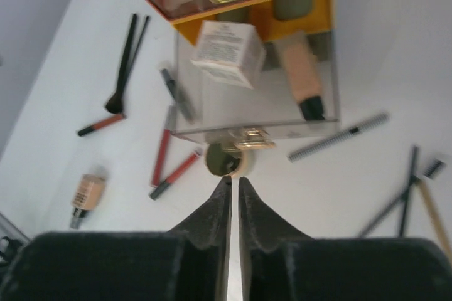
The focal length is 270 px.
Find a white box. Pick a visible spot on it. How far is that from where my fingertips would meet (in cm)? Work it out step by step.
Where the fingertips would meet: at (234, 181), depth ≈ 14.9 cm
White box: at (228, 56), depth ≈ 26.7 cm
Forward = object depth - fingertip depth = 26.7 - 14.9 = 11.8 cm
Right of the fingertips ≈ -0.7 cm
Down from the fingertips ≈ -11.0 cm
Straight-line distance = sqrt(forward^2 + right^2 + down^2) = sqrt(11.8^2 + (-0.7)^2 + (-11.0)^2) = 16.1 cm
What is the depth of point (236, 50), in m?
0.27
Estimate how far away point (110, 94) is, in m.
0.50
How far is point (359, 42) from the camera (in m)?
0.36
